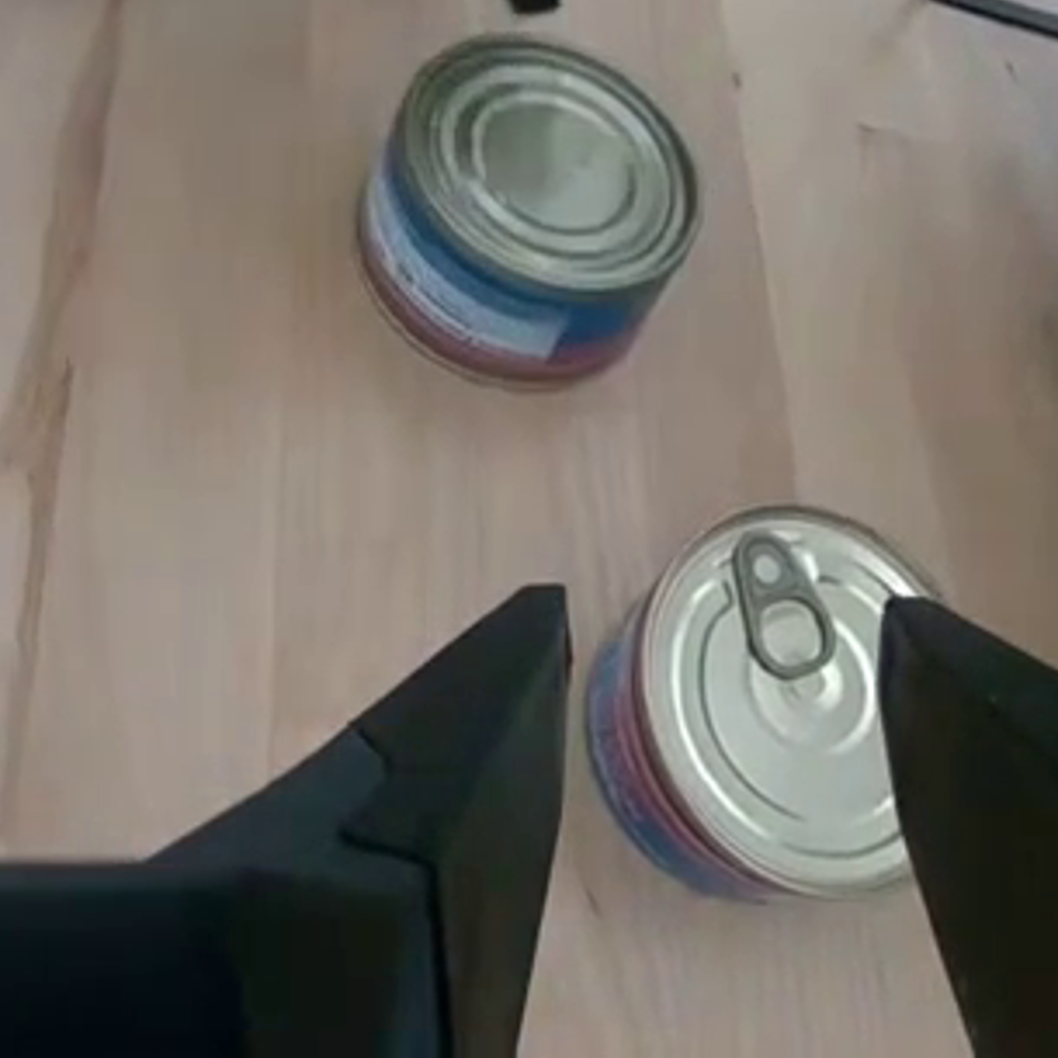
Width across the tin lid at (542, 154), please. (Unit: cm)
7.6 centimeters
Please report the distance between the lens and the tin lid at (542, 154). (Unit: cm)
27.5 centimeters
